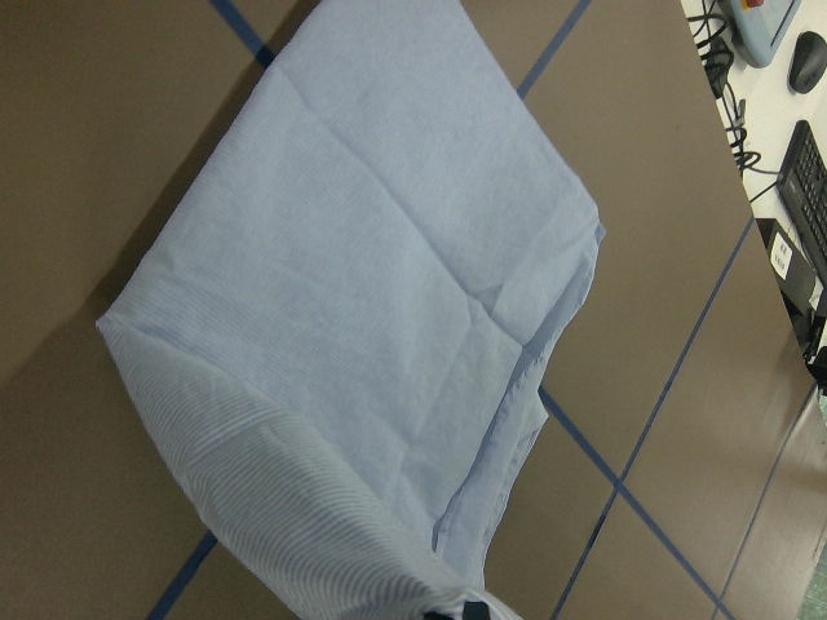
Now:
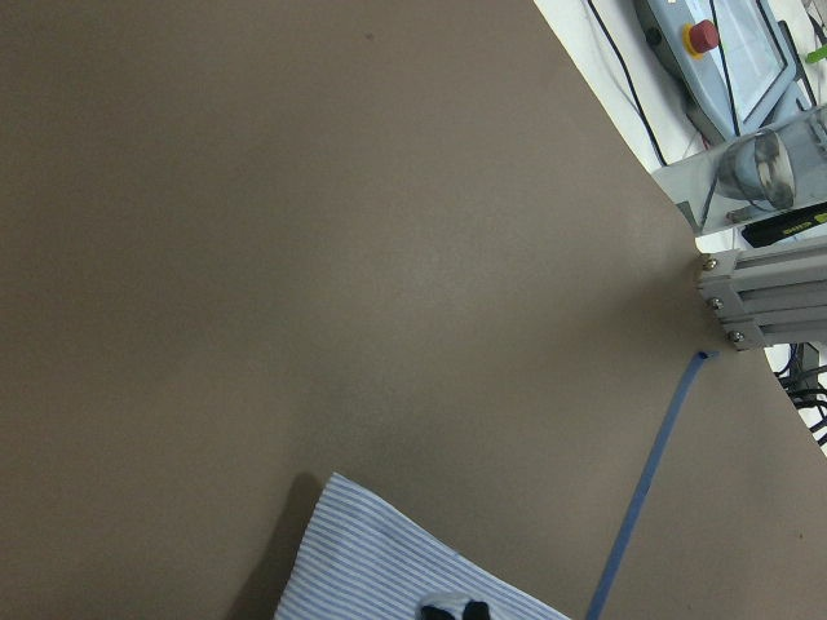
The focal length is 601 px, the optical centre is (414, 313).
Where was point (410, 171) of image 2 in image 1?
out of view
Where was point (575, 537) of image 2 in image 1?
[518, 36]
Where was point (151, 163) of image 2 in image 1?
out of view
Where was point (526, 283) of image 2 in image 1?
out of view
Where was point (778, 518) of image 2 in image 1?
[661, 108]
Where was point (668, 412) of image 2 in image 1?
out of view
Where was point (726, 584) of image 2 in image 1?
[616, 128]
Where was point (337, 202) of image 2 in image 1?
out of view
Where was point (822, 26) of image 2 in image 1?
out of view
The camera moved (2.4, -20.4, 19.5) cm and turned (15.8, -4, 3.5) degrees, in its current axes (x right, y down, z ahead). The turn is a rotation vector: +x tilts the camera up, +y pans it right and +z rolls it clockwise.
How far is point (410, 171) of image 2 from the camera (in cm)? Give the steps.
In image 1: out of view, so can't triangulate
Depth ≈ 27.7 cm
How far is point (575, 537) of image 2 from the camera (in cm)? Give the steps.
In image 1: (518, 36)
Lens distortion: small
Corrected for the turn = (518, 36) rotated by (-15.8, 4, -3.5) degrees = (540, 210)
Shift in y = 210 - 537 = -327 px
Pixels from centre = 210 - 313 = -103 px
Depth = (focal length * move down - pixels from centre * move ahead) / shift = (601 * (-20.4) - (-103) * 19.5) / (-327) = (-12260.4 - (-2008.5)) / (-327) = -10251.9 / (-327) = 31.4 cm
